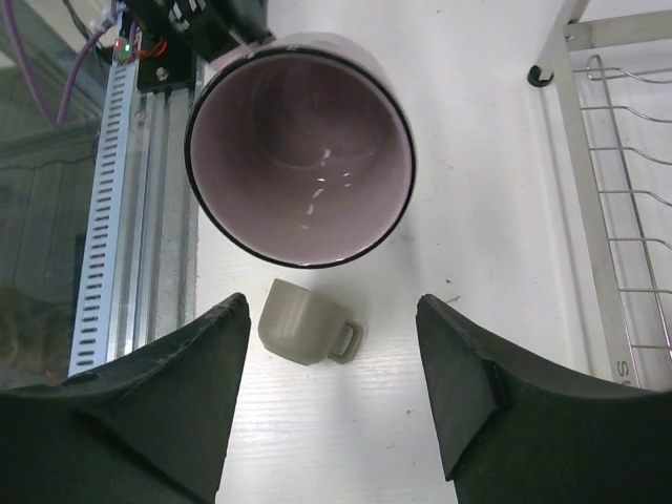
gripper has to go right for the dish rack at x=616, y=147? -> yes
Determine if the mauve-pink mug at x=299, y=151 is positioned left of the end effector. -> yes
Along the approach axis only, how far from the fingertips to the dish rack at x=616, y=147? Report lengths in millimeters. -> around 225 millimeters
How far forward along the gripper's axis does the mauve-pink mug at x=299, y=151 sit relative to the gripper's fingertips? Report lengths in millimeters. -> around 95 millimeters
